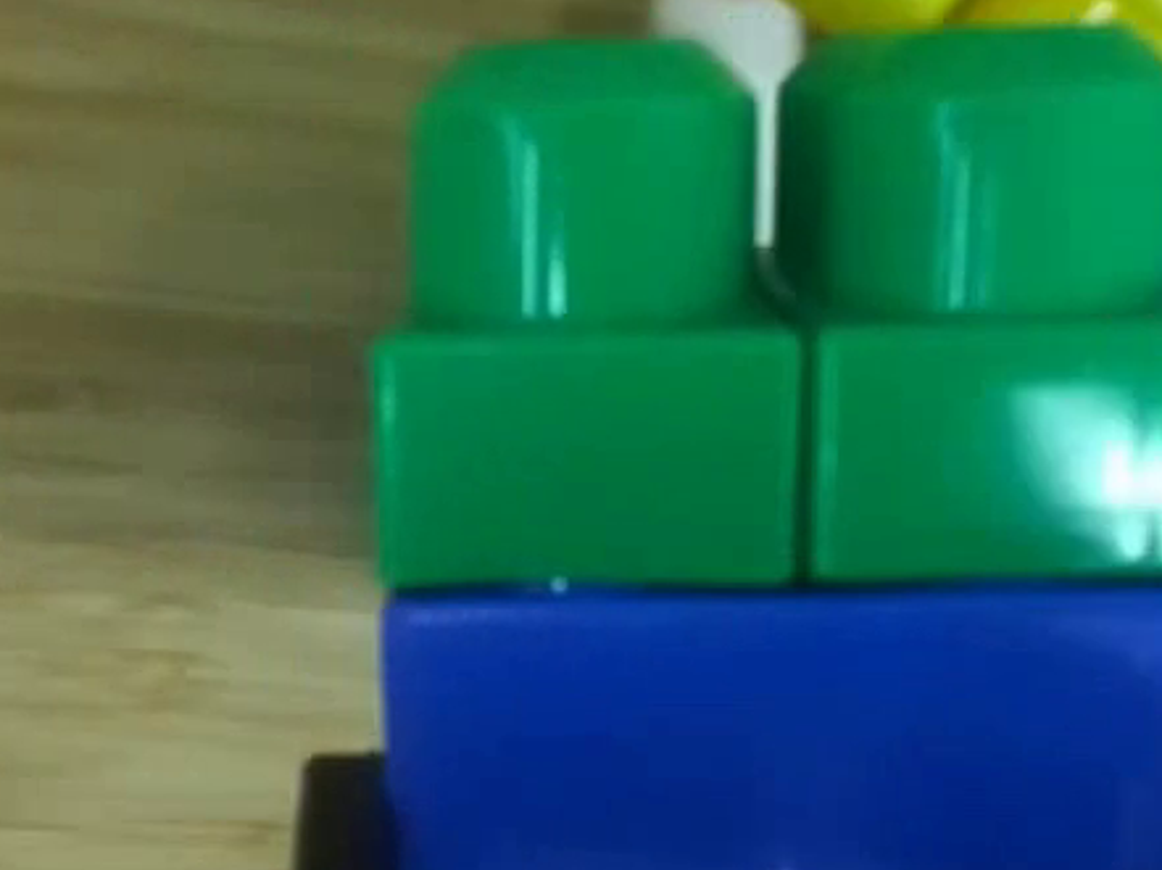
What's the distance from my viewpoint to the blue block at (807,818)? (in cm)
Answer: approx. 15.1 centimeters
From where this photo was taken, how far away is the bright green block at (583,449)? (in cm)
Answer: approx. 14.6 centimeters
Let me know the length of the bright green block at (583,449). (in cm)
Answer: approx. 3.2 centimeters
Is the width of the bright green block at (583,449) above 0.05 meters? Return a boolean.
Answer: false
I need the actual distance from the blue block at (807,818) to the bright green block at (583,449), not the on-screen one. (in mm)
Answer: approx. 34 millimeters
